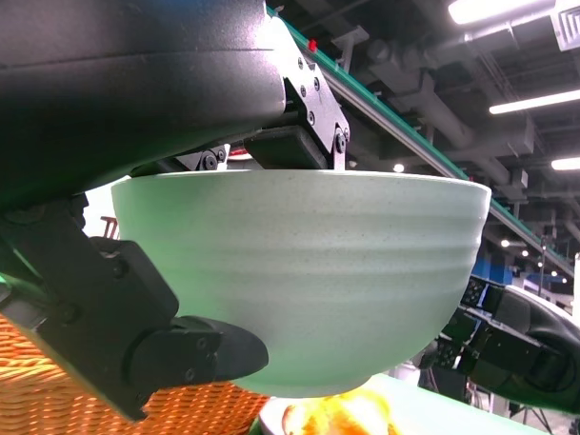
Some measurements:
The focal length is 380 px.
how much farther the bread @ (x=340, y=423) is than the basket @ (x=40, y=407):
0.08 metres
point (x=17, y=430) camera depth:
0.24 metres
Euclidean distance point (x=547, y=142) to the bread @ (x=340, y=423):
6.19 metres
point (x=283, y=10) depth:
3.61 metres
